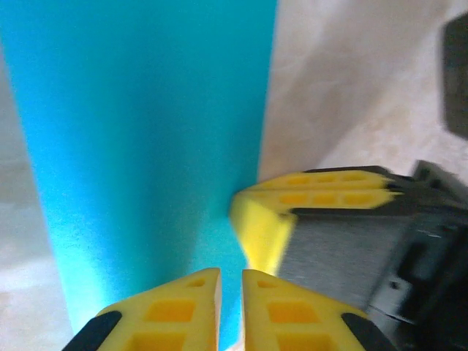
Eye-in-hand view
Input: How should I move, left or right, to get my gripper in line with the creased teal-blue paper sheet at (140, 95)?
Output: Left
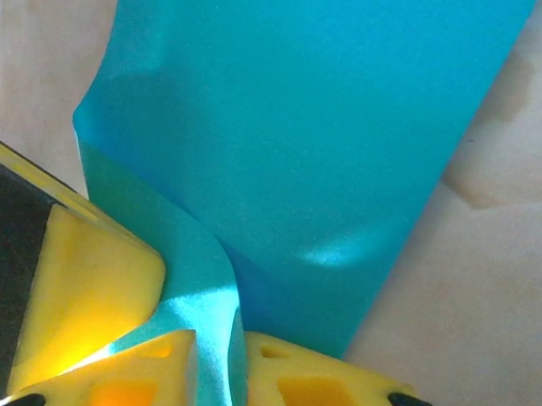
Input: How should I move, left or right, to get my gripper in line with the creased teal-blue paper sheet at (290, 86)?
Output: Right
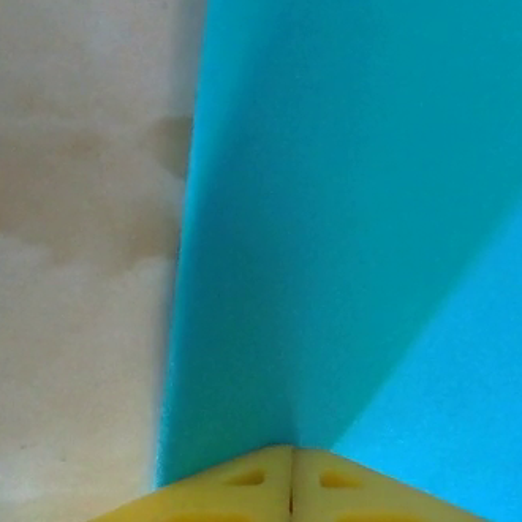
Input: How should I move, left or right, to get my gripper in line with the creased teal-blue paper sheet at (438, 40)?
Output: Right
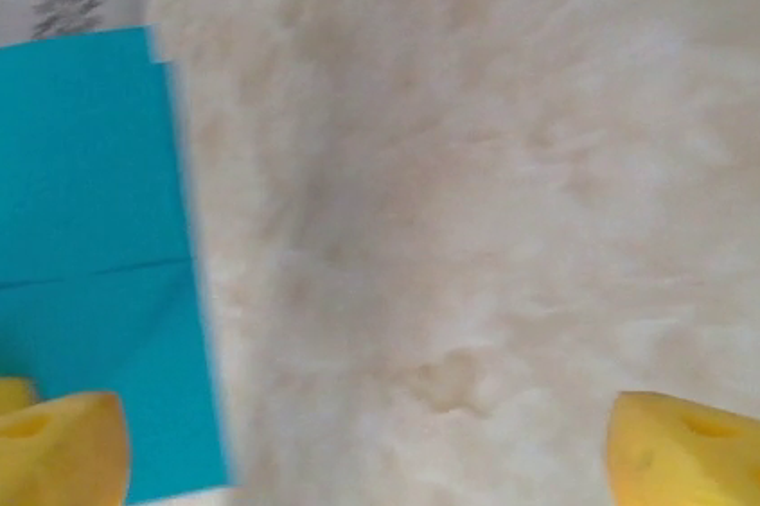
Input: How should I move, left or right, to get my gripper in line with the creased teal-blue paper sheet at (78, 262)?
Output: Left
